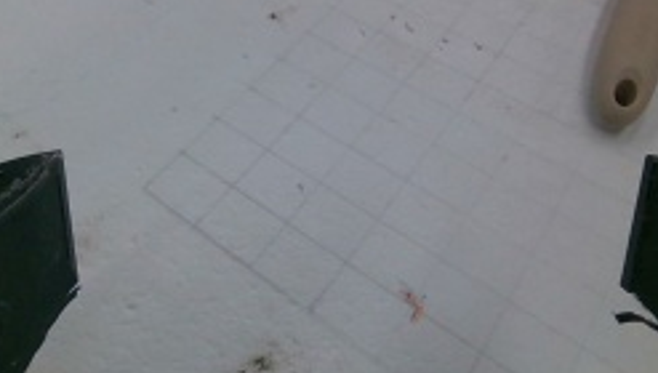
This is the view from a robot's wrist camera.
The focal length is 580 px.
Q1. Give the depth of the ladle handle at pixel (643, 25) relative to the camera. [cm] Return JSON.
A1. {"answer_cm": 23.9}

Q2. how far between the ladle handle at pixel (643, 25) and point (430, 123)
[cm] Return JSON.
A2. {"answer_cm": 10.0}

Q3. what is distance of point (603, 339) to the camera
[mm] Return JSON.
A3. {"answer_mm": 182}

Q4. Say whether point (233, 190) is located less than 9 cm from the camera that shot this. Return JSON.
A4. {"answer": false}

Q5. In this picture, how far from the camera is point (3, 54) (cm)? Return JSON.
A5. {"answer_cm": 22.7}

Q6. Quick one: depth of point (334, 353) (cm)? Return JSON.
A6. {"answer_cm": 17.3}

